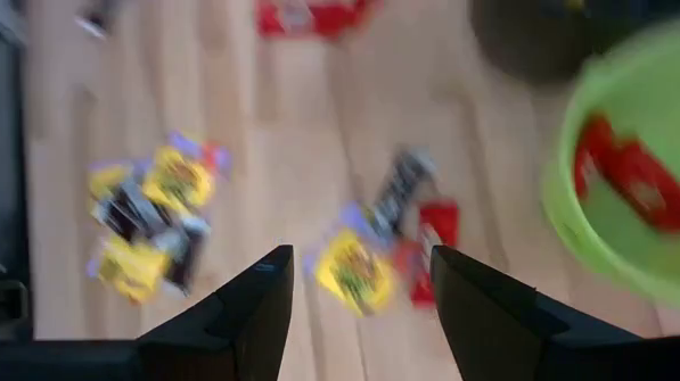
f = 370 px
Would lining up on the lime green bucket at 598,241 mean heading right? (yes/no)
yes
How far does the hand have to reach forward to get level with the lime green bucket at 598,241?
about 7.7 centimeters
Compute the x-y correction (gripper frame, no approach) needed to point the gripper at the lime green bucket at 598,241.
right: 12.6 centimeters, down: 3.1 centimeters
